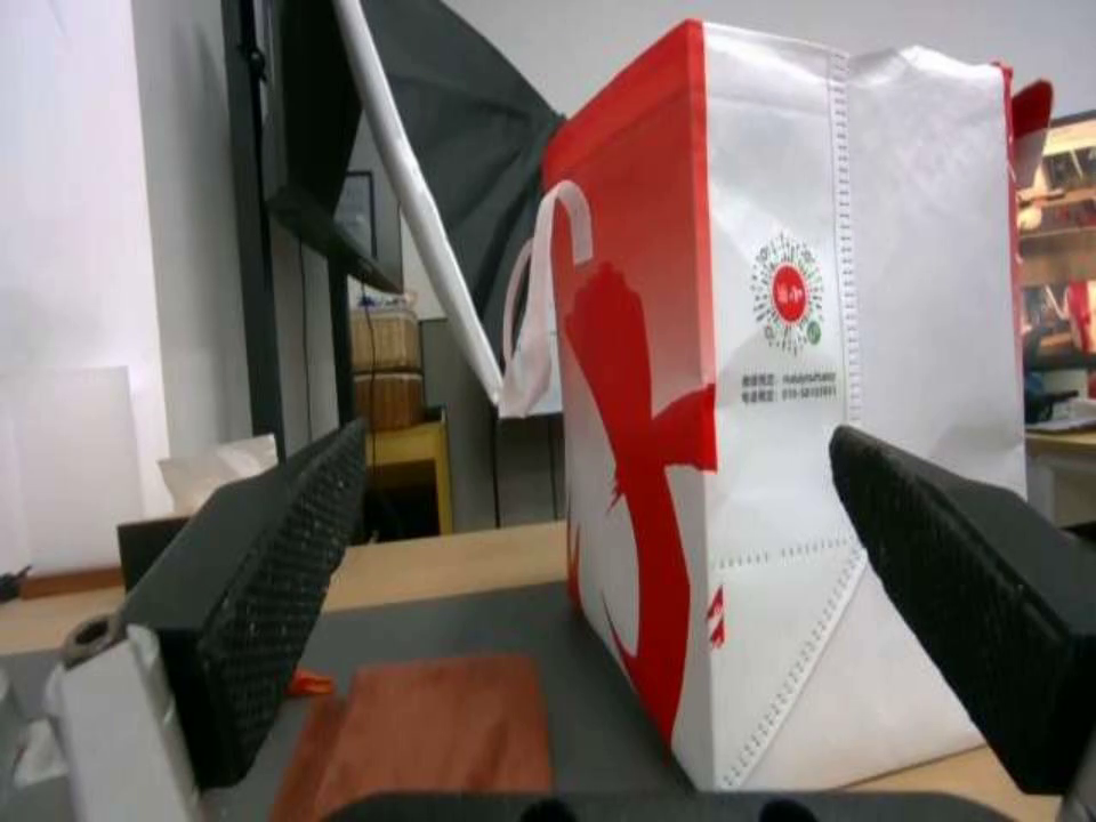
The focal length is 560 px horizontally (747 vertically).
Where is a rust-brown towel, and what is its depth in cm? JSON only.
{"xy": [440, 723], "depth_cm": 33.3}
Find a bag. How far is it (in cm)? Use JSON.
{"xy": [778, 260], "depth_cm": 26.6}
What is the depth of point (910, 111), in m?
0.29
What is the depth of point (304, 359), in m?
1.13
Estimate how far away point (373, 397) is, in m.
2.32
